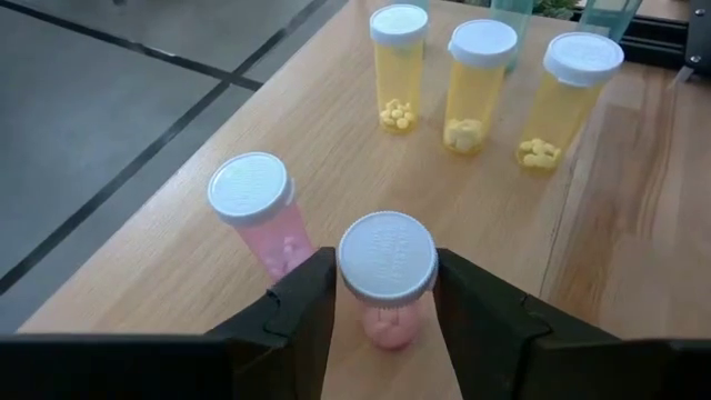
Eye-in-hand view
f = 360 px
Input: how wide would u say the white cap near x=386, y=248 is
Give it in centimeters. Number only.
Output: 2.6
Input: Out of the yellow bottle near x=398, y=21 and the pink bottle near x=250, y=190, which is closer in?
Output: pink bottle
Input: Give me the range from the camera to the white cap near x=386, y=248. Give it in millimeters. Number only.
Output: 96
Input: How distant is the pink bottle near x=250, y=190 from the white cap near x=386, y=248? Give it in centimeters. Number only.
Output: 4.8
